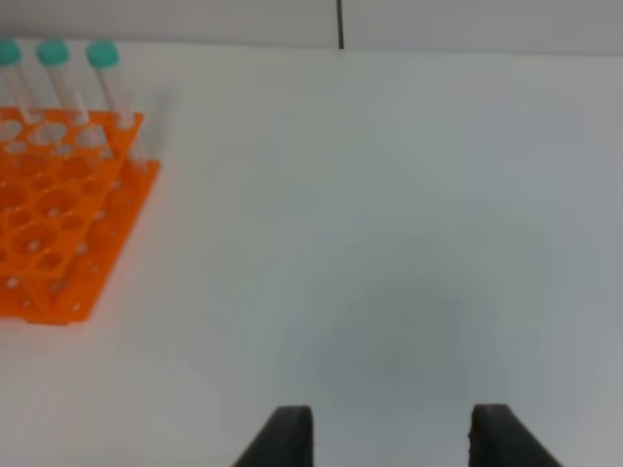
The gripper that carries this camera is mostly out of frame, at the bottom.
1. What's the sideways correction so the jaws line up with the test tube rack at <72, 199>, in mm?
About 195 millimetres left, I think.
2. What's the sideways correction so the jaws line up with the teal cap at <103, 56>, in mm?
About 177 millimetres left, I think.
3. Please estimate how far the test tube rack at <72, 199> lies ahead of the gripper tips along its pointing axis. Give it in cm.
Roughly 34.6 centimetres.
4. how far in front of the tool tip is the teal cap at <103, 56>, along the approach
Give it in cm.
Approximately 38.8 centimetres.
